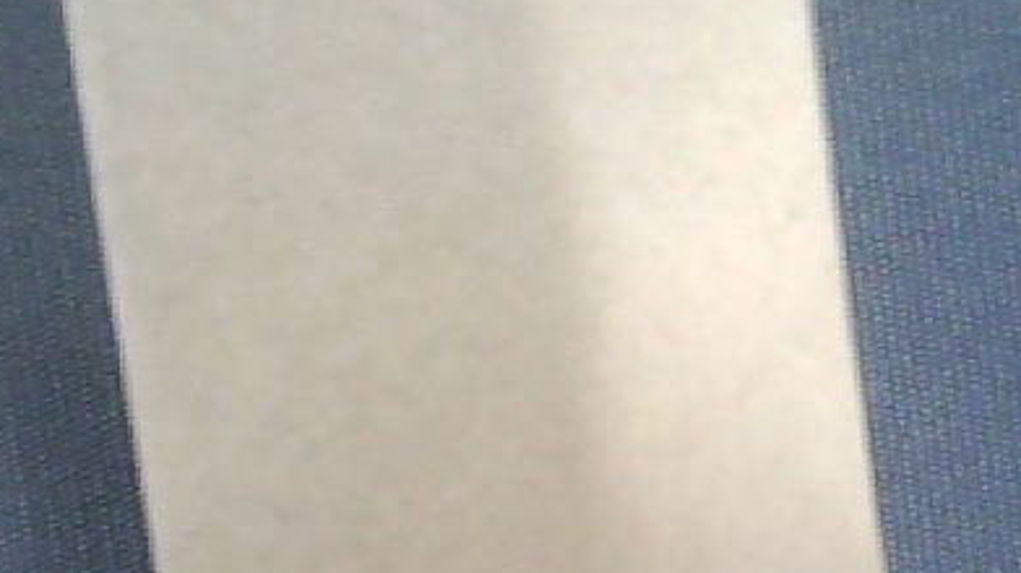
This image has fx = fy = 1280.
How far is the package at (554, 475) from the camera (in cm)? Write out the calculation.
Physical size ≈ 5.5 cm
Opposite edges: (148, 530), (863, 435)
Size in the image = √((863 − 148)² + (530 − 435)²) = 721 px
Depth = focal length × physical size / size in the image = 1280 × 5.5 / 721 = 9.8 cm
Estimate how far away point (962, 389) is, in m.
0.24
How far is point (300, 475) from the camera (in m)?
0.10
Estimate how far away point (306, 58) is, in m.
0.10
